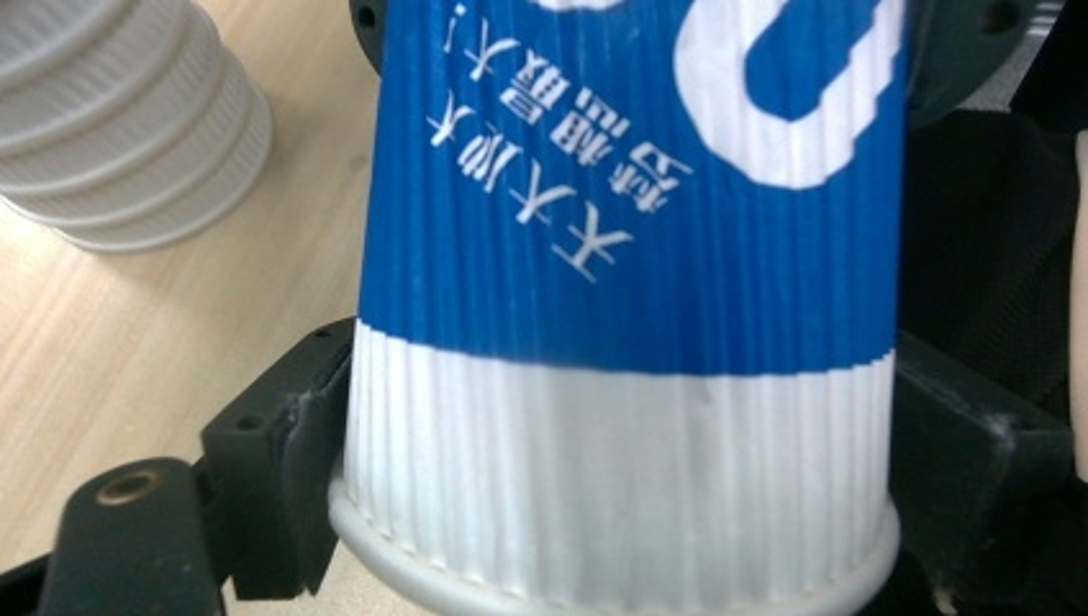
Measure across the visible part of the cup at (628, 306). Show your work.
True span ≈ 5.9 cm
Endpoints: (361, 302), (897, 311)
Span in the image = √((897 − 361)² + (311 − 302)²) = 536 px
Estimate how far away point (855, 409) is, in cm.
5.8
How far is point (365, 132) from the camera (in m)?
0.186
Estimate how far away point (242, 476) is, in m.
0.063
